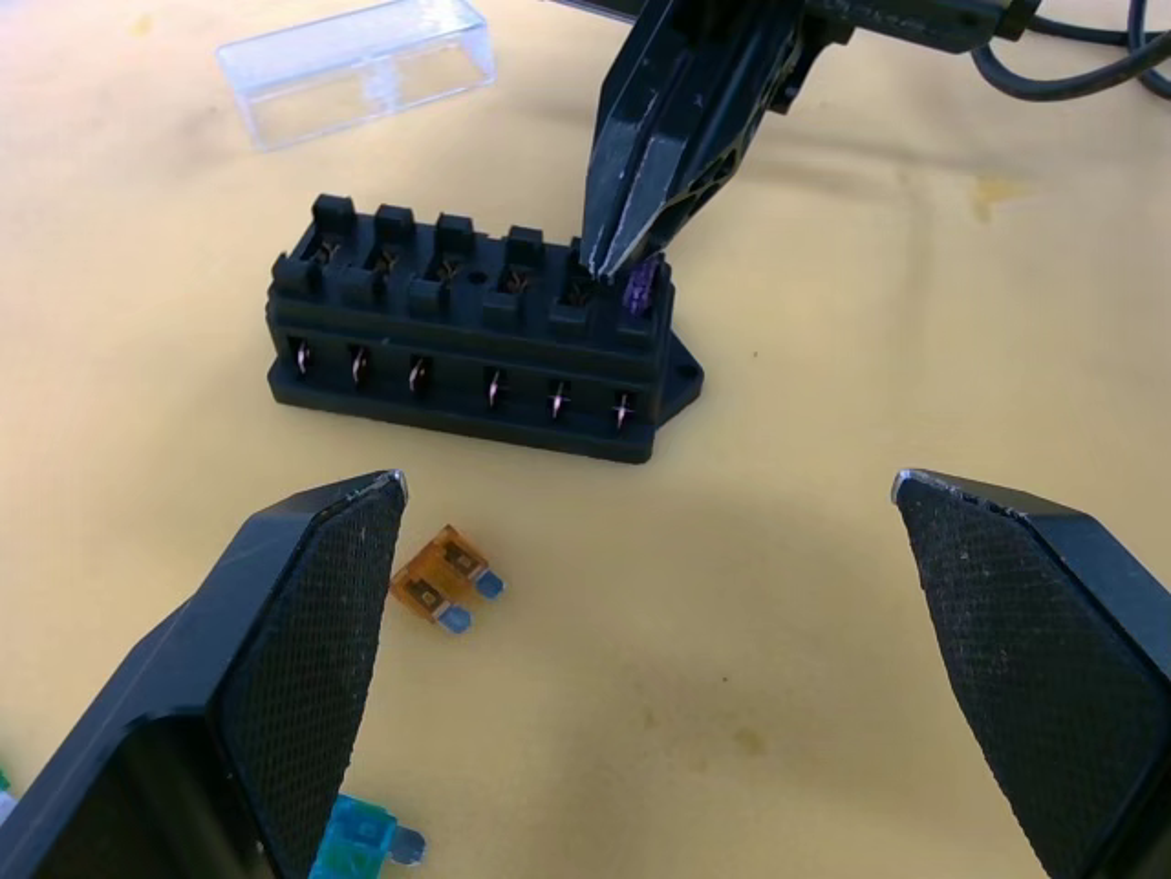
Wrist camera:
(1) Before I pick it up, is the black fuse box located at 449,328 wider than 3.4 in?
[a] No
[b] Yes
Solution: a
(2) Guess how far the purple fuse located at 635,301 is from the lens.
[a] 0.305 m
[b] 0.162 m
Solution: b
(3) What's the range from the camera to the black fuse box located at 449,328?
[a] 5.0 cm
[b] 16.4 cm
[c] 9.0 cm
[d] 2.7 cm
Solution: b
